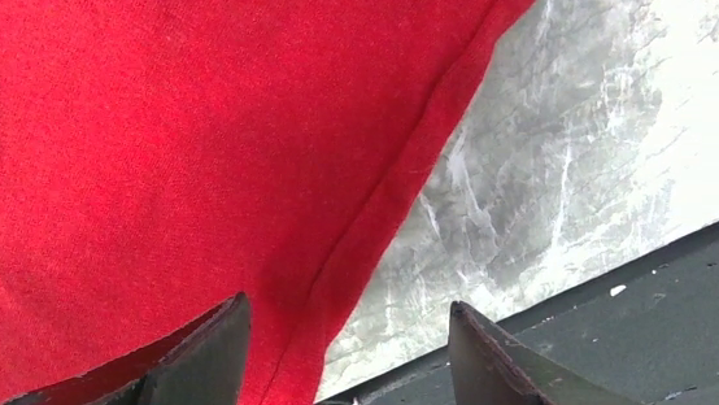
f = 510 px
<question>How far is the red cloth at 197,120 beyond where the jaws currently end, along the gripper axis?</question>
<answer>Around 30 mm forward.</answer>
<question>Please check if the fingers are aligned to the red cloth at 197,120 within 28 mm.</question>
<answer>No</answer>
